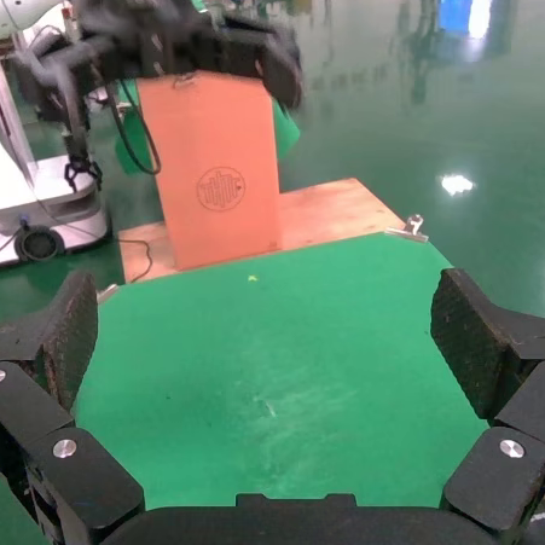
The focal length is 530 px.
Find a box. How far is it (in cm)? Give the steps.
Pixel: (207, 115)
Edge pixels: (157, 175), (276, 152)
Apparent size = √((276 − 157)² + (175 − 152)²) = 121 px
Actual size ≈ 37.1 cm
Distance = focal length × actual size ÷ apparent size = 530 × 37.1 ÷ 121 = 162.5 cm
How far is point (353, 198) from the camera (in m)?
2.052
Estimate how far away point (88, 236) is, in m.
2.203
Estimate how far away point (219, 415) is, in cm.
63.5
